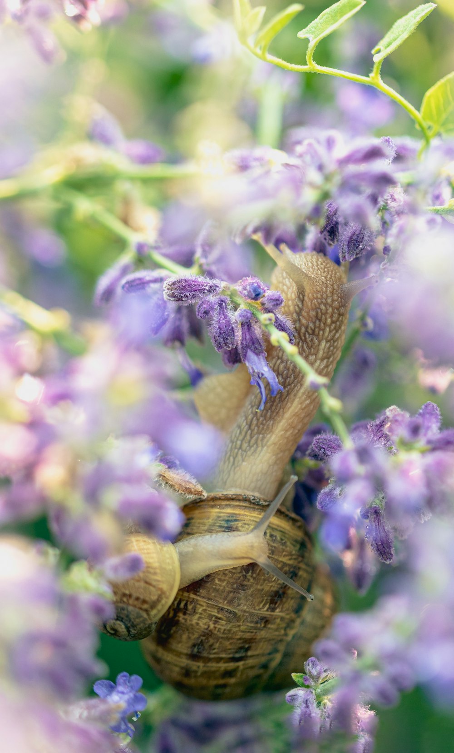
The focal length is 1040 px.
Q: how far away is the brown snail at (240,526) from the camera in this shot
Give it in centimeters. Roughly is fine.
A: 15
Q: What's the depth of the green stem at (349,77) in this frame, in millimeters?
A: 142
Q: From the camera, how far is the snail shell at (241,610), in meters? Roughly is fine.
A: 0.15
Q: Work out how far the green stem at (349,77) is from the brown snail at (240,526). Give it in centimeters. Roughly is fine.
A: 7
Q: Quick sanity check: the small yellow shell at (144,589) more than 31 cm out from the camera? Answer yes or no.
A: no
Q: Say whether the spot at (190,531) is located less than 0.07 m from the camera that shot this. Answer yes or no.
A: no
